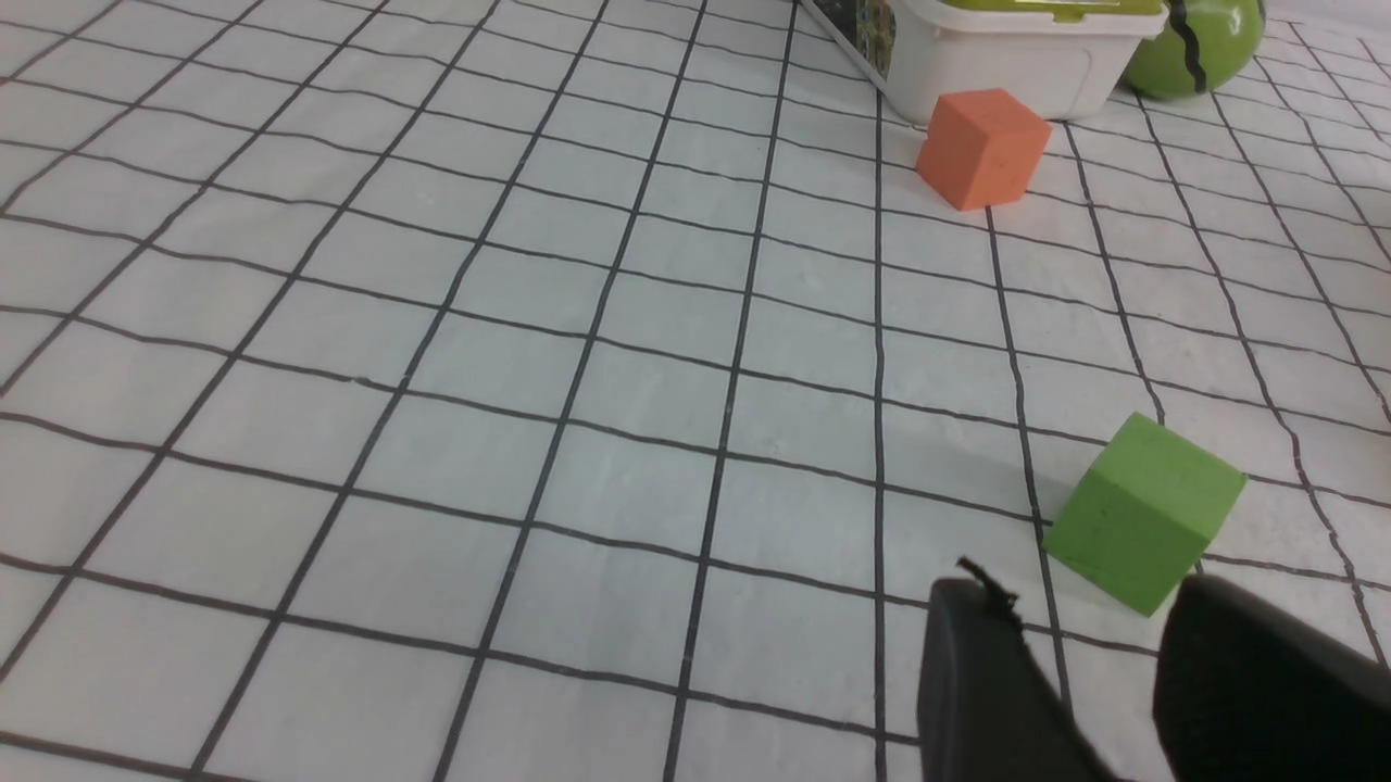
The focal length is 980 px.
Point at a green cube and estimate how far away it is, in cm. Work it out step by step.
Pixel: (1148, 509)
Edge pixels: (1096, 584), (1191, 443)
Size in the image = sqrt((1191 - 1096)^2 + (584 - 443)^2) = 170 px
Actual size: about 4.8 cm
Distance = focal length * actual size / size in the image = 980 * 4.8 / 170 = 27.7 cm
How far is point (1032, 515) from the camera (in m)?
0.301
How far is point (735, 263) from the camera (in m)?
0.372
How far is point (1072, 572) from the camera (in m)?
0.286
